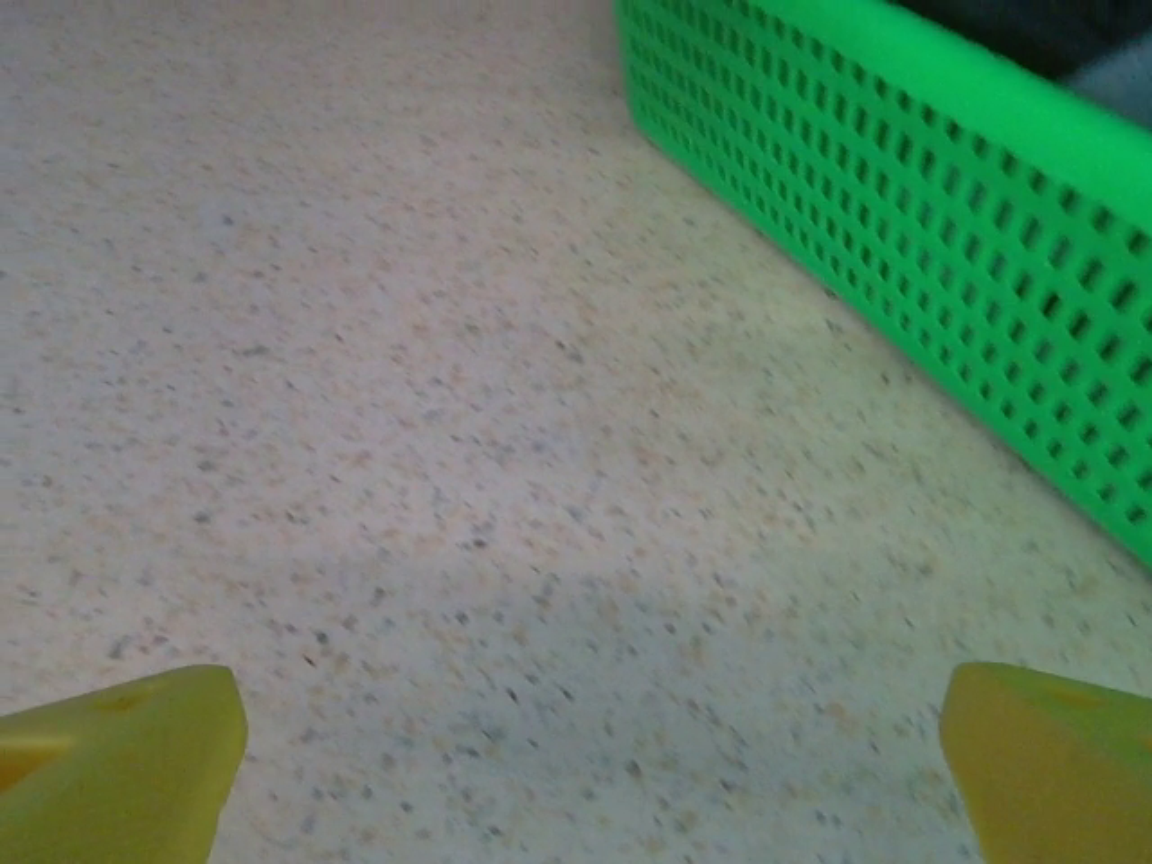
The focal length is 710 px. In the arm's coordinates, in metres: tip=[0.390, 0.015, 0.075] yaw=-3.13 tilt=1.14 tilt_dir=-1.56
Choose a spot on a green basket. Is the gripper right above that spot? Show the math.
Green basket: at (969, 202)
Where the gripper would land: (585, 808)
Offset right in the image ≈ 0.083 m
Offset up in the image ≈ 0.104 m
Image right, in the arm's axes = (cos(yaw), sin(yaw)) = (cos(-3.13), sin(-3.13)) = (-1.000, -0.012)
Image up, in the arm's axes = (-sin(yaw), cos(yaw)) = (0.012, -1.000)
Move = offset right × image right + offset up × image up = 0.083 × (-1.000, -0.012) + 0.104 × (0.012, -1.000) = (-0.082, -0.105) m
Goal = tip + move = (0.390, 0.015) + (-0.082, -0.105) = (0.308, -0.090) m
Distance to move = √((-0.082)² + (-0.105)²) = 0.133 m
Lined up (within 0.02 m)? 0.133 ≥ 0.02, so no
